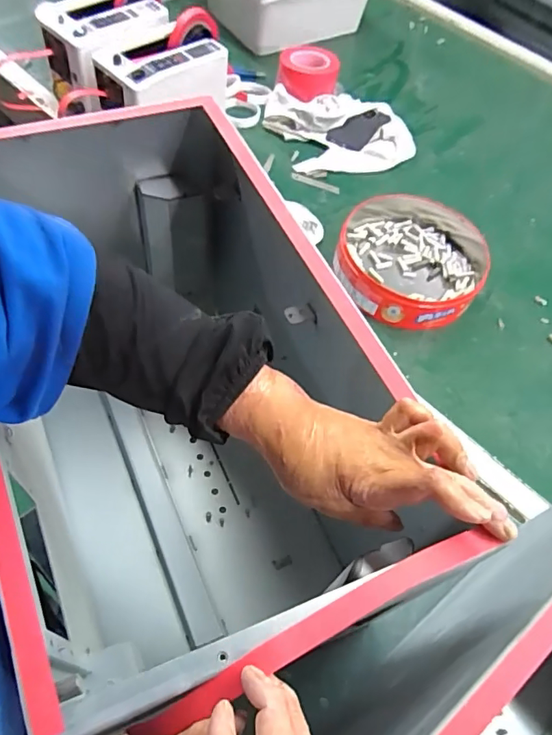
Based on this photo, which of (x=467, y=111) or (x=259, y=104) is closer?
(x=259, y=104)

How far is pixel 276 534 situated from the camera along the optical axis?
599mm

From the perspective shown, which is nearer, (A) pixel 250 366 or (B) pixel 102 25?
(A) pixel 250 366

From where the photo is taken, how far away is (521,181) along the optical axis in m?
1.143

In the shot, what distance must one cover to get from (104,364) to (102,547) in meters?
0.350

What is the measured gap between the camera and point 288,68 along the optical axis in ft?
3.727

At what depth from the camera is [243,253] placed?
0.636 meters

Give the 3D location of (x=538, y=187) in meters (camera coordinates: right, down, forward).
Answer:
(0.522, -0.340, 1.142)

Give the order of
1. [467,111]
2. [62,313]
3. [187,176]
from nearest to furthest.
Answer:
[62,313], [187,176], [467,111]

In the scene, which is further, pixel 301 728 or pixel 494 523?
pixel 494 523

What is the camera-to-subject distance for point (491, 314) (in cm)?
89.2

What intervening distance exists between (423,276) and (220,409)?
67.9 centimetres

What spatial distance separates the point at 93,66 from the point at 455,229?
0.696 m

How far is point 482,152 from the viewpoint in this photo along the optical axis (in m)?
1.162

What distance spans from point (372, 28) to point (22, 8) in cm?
83.4

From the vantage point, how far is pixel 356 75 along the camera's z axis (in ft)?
4.218

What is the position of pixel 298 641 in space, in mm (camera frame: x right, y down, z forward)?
(12, 152, 250)

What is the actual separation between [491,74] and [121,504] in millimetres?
1322

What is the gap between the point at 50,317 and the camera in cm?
29.9

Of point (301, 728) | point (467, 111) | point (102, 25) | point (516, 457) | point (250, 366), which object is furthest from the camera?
point (467, 111)

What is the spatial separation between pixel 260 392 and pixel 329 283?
14.0 cm

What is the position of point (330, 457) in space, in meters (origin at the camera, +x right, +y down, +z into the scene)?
(0.035, 0.065, 0.330)

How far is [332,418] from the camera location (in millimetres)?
356
